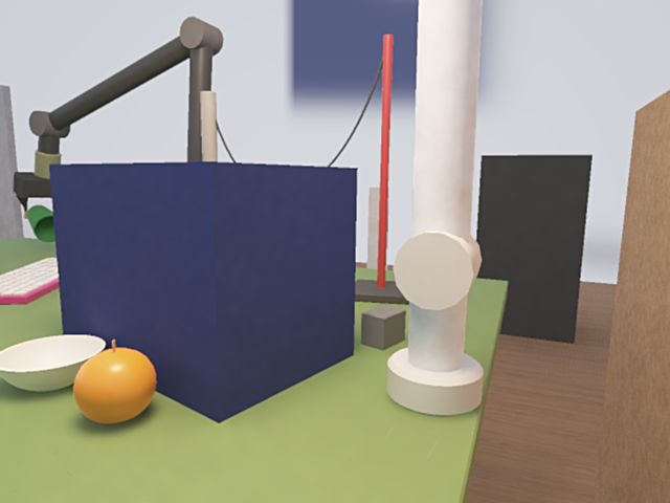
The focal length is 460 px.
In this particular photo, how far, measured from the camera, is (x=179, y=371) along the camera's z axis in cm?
42.5

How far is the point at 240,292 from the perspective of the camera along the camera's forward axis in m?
0.40

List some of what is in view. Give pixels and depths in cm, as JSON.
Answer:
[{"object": "cup", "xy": [44, 224], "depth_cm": 130.3}, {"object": "keyboard", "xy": [28, 282], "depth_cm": 82.9}, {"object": "bowl", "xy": [47, 357], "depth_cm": 49.9}, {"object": "block", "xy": [383, 327], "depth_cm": 56.4}]

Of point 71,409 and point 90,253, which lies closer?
point 71,409

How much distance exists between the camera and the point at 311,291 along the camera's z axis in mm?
477

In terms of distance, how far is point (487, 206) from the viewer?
2.83 m

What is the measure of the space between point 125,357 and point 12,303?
495mm

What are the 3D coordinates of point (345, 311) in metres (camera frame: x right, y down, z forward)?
(0.013, 0.069, 0.531)

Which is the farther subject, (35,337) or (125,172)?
(35,337)

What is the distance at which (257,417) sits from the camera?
0.41 m

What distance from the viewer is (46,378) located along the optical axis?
43.0cm

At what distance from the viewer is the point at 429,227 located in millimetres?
406

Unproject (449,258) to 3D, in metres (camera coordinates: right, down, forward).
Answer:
(0.097, 0.006, 0.392)

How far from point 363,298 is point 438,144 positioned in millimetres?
432

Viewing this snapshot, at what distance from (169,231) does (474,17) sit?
0.32 meters

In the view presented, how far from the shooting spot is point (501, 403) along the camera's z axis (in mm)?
2006

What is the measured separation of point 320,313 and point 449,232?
0.17 meters

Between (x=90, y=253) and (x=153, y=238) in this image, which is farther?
(x=90, y=253)
